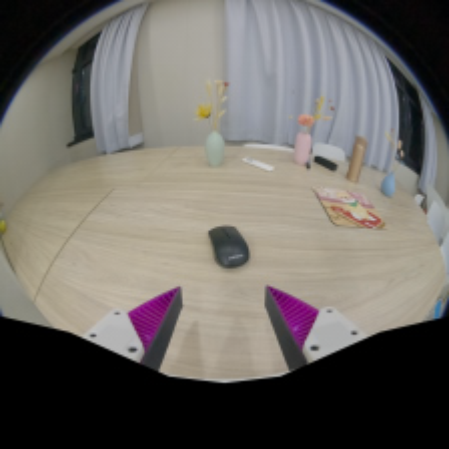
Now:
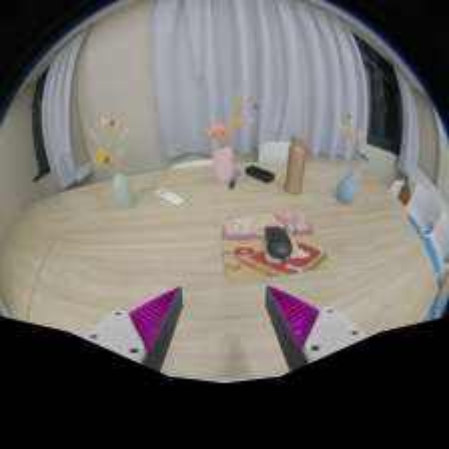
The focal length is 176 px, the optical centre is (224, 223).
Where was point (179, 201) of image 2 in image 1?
[270, 168]
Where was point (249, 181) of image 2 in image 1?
[319, 167]
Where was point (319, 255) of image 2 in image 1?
[381, 222]
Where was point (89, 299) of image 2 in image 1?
[191, 234]
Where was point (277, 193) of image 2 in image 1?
[342, 179]
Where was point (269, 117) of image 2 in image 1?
[323, 121]
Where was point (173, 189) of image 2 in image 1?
[256, 160]
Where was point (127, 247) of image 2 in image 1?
[231, 193]
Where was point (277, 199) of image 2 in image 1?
[344, 182]
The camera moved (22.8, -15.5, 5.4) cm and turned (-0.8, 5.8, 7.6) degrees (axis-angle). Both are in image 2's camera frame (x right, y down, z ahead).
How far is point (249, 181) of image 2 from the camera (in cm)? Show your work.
Match in image 1: (319, 167)
Lens distortion: too large to triangulate
Depth by eye ≈ 68.3 cm
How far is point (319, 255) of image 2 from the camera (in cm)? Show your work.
Match in image 1: (381, 222)
Lens distortion: too large to triangulate
Depth by eye ≈ 38.6 cm
